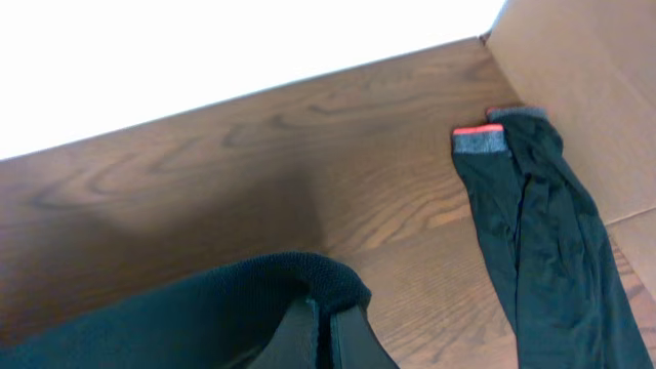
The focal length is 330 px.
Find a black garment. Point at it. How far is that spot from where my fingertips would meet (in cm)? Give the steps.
Where the fingertips would meet: at (324, 305), depth ≈ 9.5 cm
Black garment: at (543, 239), depth ≈ 51.0 cm
Forward = object depth - fingertip depth = 51.0 - 9.5 = 41.5 cm
Right of the fingertips ≈ 33.8 cm
Down from the fingertips ≈ 5.2 cm
Straight-line distance = √(forward² + right² + down²) = √(41.5² + 33.8² + 5.2²) = 53.8 cm
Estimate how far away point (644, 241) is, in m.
0.484
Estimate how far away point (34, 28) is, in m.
0.405
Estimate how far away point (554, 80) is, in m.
0.552
